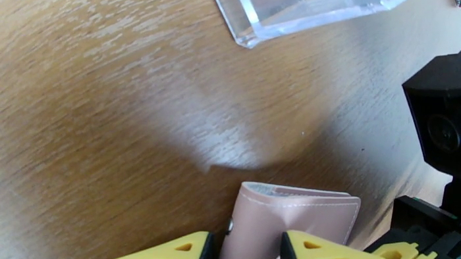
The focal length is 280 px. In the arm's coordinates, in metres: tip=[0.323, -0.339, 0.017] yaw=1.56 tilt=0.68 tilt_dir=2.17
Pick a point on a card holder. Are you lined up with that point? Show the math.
Card holder: pixel (296, 213)
Spot straight below the gripper: (259, 237)
Error right in the picture ≈ 0.008 m
Error up in the picture ≈ 0.012 m
Picture right, in the arm's axes = (cos(yaw), sin(yaw)) = (cos(1.56), sin(1.56)) = (0.011, 1.000)
Picture up, in the arm's axes = (-sin(yaw), cos(yaw)) = (-1.000, 0.011)
Move = error right × picture right + error up × picture up = 0.008 × (0.011, 1.000) + 0.012 × (-1.000, 0.011) = (-0.012, 0.008) m
Goal = tip + move = (0.323, -0.339) + (-0.012, 0.008) = (0.311, -0.331) m
Distance to move = √((-0.012)² + 0.008²) = 0.014 m
Lined up (within 0.02 m)? 0.014 < 0.02, so yes
